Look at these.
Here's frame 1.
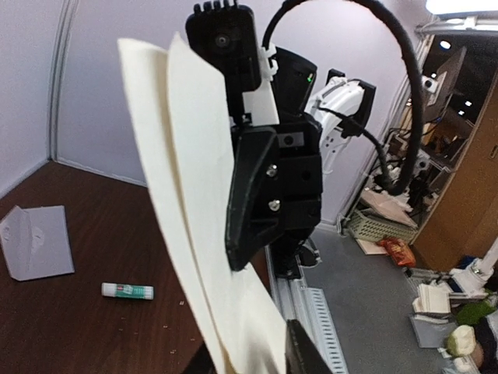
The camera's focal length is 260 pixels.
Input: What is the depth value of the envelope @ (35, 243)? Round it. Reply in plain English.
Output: The range from the camera to the envelope @ (35, 243) is 39cm.
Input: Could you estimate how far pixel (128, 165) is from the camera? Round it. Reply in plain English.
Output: The camera's distance to pixel (128, 165) comes out to 74cm.
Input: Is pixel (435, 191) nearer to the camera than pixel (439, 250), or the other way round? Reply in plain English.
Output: Comparing pixel (439, 250) with pixel (435, 191), the nearer to the camera is pixel (439, 250).
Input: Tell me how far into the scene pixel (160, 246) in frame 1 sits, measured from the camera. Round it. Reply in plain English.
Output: The distance between the lens and pixel (160, 246) in frame 1 is 54cm.
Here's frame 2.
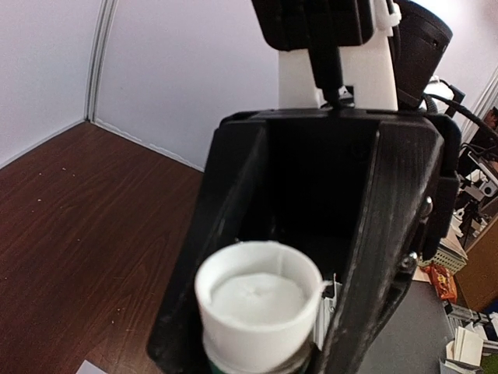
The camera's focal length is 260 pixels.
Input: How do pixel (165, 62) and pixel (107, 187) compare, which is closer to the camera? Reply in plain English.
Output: From the camera's viewpoint, the closer of pixel (165, 62) and pixel (107, 187) is pixel (107, 187).
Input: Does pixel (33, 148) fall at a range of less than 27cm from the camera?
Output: no
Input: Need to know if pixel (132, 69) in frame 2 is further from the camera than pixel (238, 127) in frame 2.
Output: yes
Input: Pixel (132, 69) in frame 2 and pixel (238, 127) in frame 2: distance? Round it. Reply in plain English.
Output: The Euclidean distance from pixel (132, 69) in frame 2 to pixel (238, 127) in frame 2 measures 71cm.
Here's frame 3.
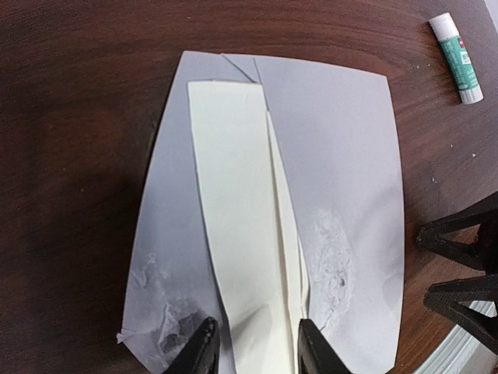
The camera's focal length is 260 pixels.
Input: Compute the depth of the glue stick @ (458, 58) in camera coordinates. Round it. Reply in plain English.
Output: Along the camera's viewing axis, the glue stick @ (458, 58) is 17cm out.
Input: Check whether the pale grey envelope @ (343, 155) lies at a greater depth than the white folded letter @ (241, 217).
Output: yes
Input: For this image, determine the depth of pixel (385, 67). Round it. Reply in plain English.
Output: The depth of pixel (385, 67) is 15cm.
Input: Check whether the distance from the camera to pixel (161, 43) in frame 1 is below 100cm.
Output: yes
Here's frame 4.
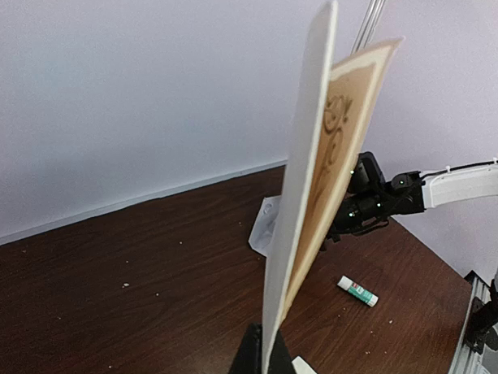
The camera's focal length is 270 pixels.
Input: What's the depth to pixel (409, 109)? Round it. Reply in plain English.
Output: From the lens, pixel (409, 109) is about 72cm away.
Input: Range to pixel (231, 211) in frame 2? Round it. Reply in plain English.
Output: In camera coordinates, pixel (231, 211) in frame 2 has a depth of 7cm.
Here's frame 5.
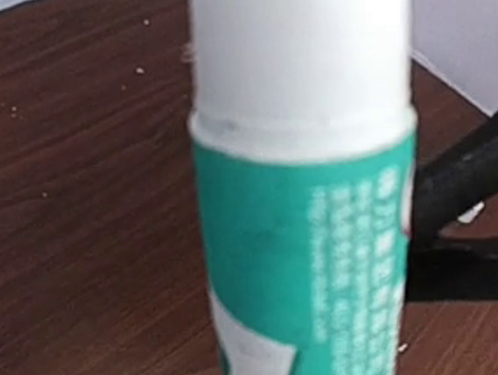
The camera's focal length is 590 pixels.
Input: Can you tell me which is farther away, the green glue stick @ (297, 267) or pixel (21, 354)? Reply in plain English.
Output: Between the green glue stick @ (297, 267) and pixel (21, 354), the one lying at greater depth is pixel (21, 354).
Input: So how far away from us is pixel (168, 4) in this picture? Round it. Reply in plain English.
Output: Seen from the camera, pixel (168, 4) lies at a depth of 67cm.
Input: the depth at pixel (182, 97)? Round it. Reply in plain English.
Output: The camera sees pixel (182, 97) at a depth of 57cm.
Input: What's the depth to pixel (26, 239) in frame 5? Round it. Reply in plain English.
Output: Seen from the camera, pixel (26, 239) in frame 5 lies at a depth of 42cm.
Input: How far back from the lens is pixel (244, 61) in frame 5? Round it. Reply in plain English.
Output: The camera's distance to pixel (244, 61) in frame 5 comes out to 5cm.
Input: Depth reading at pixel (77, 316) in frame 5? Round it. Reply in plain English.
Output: From where the picture was taken, pixel (77, 316) in frame 5 is about 40cm away.
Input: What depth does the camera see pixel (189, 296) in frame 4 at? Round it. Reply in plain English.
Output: The distance between the lens and pixel (189, 296) in frame 4 is 42cm.
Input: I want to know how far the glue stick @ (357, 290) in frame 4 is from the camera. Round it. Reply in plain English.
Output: The glue stick @ (357, 290) in frame 4 sits 49cm from the camera.
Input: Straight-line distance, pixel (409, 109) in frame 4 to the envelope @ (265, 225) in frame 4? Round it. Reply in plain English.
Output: distance from pixel (409, 109) in frame 4 to the envelope @ (265, 225) in frame 4 is roughly 58cm
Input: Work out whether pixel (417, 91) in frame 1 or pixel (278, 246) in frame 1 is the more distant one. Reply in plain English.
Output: Between pixel (278, 246) in frame 1 and pixel (417, 91) in frame 1, the one that lies farther from the camera is pixel (278, 246) in frame 1.
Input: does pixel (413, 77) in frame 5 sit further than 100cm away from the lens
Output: no
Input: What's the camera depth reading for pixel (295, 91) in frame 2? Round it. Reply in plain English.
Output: The estimated depth of pixel (295, 91) in frame 2 from the camera is 10cm.
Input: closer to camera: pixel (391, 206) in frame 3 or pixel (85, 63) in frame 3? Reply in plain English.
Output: Between pixel (391, 206) in frame 3 and pixel (85, 63) in frame 3, the one more in the foreground is pixel (85, 63) in frame 3.
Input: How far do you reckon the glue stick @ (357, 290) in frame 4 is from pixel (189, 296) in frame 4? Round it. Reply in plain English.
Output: Straight-line distance, the glue stick @ (357, 290) in frame 4 to pixel (189, 296) in frame 4: 32cm.
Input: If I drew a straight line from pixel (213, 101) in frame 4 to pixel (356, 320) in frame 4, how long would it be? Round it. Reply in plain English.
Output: Taking depth into account, pixel (213, 101) in frame 4 and pixel (356, 320) in frame 4 are 54cm apart.
